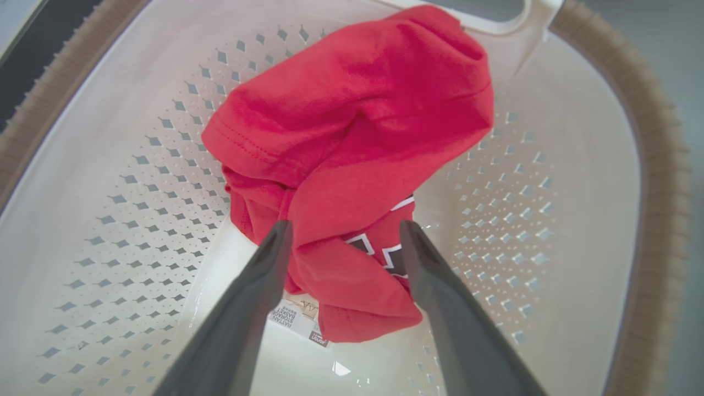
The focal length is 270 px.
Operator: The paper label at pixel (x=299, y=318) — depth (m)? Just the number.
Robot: 0.218
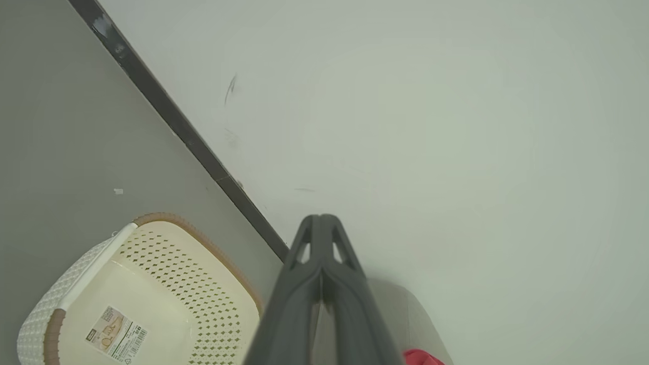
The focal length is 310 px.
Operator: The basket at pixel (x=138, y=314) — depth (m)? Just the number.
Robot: 0.477
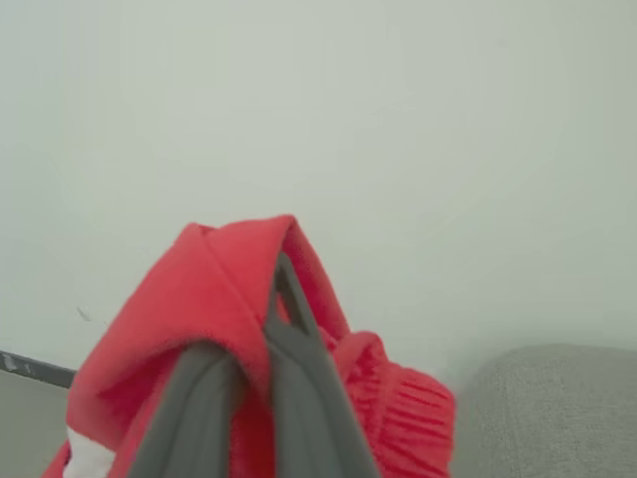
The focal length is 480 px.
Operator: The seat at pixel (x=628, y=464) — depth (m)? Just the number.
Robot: 0.354
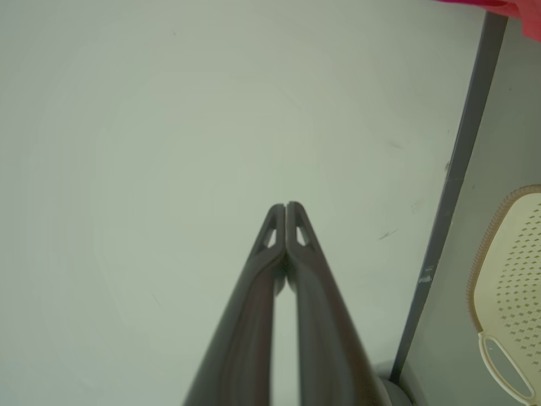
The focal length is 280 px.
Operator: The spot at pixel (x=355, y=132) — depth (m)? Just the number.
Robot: 0.562
